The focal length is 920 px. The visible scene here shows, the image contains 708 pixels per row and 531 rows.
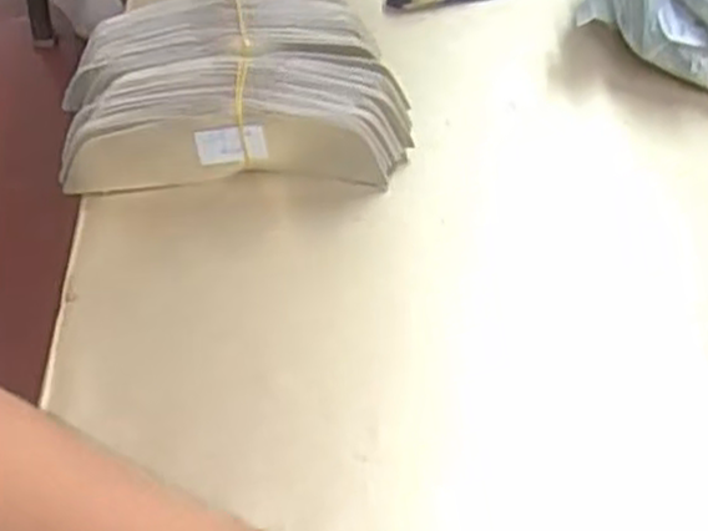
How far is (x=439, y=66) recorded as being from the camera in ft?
1.823

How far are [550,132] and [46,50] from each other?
4.345 ft

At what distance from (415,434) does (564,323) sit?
9.9 cm

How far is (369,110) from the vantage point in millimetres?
477

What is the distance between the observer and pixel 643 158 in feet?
1.736

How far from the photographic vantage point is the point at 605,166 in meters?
0.523

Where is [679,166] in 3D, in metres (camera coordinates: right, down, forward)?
(0.189, -0.057, 0.526)

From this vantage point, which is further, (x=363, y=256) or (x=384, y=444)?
(x=363, y=256)

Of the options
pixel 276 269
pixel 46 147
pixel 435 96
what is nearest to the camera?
pixel 276 269

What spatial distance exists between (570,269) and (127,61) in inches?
10.05

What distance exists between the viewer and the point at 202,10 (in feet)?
1.617

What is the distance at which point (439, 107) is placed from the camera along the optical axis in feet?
1.753

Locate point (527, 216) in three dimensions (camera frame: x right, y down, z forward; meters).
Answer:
(0.094, -0.027, 0.492)

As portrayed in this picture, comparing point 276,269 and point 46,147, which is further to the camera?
point 46,147

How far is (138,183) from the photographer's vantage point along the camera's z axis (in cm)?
48.2

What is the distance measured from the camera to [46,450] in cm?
28.2

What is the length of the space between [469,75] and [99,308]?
25.9 cm

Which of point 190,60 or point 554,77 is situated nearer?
point 190,60

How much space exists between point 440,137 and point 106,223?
0.190 meters

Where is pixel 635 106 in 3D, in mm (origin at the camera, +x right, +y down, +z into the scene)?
(170, -96, 549)

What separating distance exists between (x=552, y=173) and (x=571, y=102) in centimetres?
6.6

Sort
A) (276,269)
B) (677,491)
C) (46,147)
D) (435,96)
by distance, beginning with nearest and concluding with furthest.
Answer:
1. (677,491)
2. (276,269)
3. (435,96)
4. (46,147)

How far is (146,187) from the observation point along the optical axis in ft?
1.591
